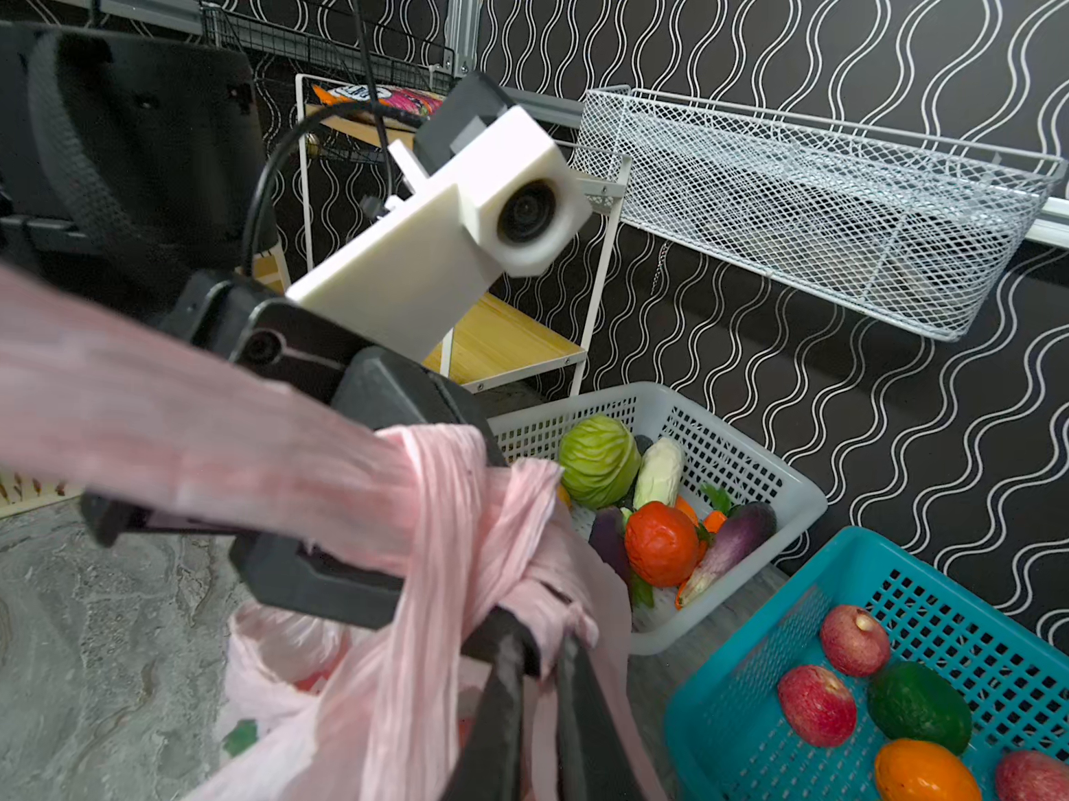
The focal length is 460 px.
Q: Which side edge of the image, right or left, would the pink plastic grocery bag at (44, 384) reach if pushed sideways along the longest route out?
A: right
Q: As a diptych made by cutting this image in two, which panel shows the part of the pink plastic grocery bag at (44, 384), right or left?
A: left
